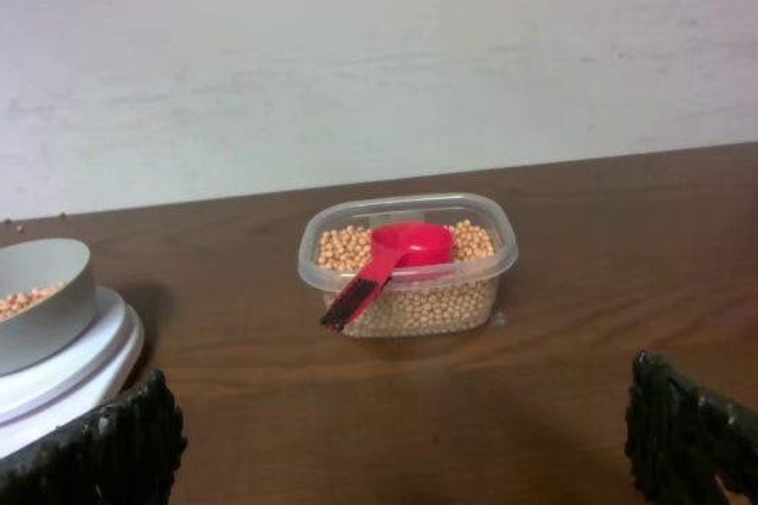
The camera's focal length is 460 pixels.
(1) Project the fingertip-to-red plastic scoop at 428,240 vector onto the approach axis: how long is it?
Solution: Around 0.255 meters.
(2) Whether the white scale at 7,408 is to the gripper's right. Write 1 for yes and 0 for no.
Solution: 0
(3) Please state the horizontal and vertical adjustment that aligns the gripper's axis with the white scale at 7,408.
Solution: Left by 0.237 meters / down by 0.133 meters.
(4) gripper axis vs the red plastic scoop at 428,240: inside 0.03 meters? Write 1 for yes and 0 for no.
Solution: 0
